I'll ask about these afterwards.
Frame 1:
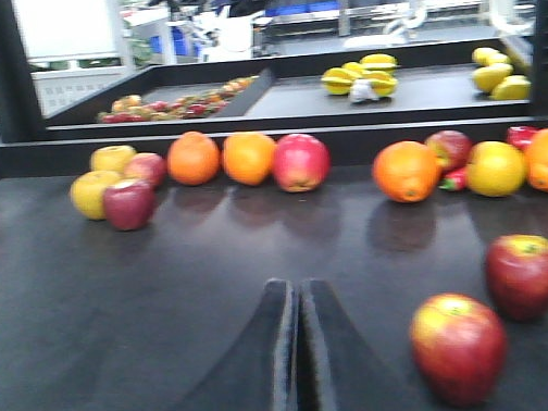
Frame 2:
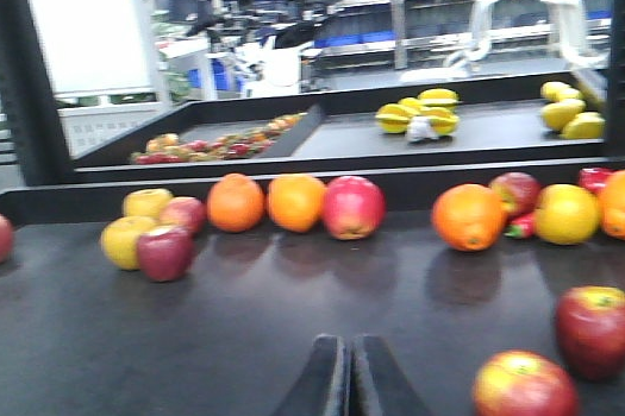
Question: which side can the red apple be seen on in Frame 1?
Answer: right

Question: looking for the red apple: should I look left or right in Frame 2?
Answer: right

